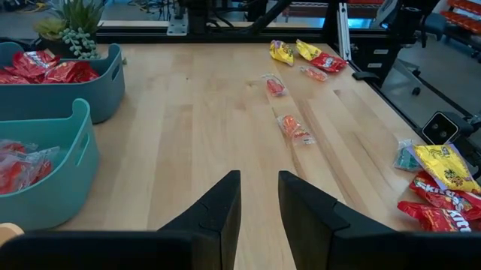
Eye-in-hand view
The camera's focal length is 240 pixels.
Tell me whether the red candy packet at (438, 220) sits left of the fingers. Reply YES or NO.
NO

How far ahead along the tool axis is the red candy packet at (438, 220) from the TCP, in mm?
109

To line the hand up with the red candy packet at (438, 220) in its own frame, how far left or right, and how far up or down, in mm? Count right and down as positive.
[192, 110]

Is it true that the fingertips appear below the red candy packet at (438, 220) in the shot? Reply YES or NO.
NO

